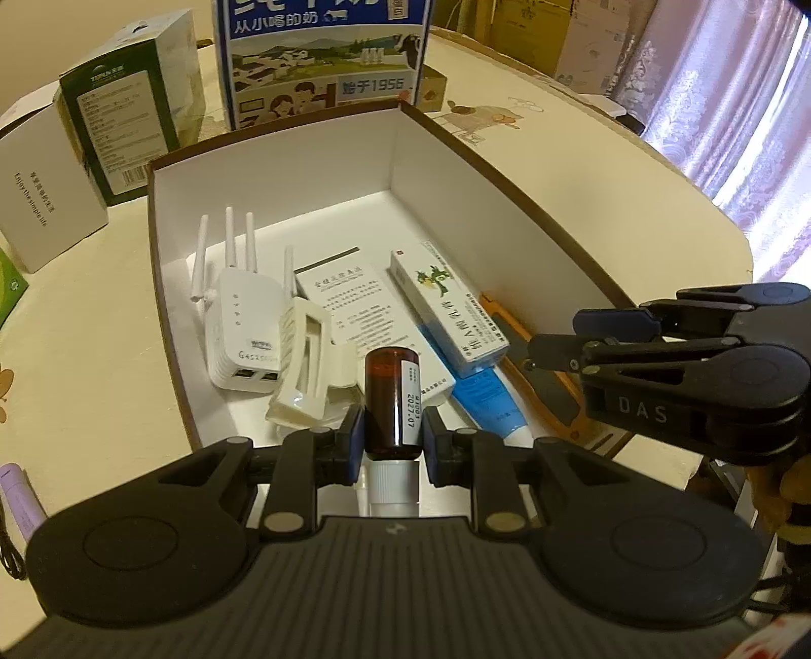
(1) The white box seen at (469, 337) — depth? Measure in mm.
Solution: Roughly 272mm
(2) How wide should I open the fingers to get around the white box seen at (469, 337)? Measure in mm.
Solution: Roughly 45mm
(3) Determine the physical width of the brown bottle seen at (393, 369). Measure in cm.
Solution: Roughly 2.1cm
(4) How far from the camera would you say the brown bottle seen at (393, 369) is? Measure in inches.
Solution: Roughly 5.8in
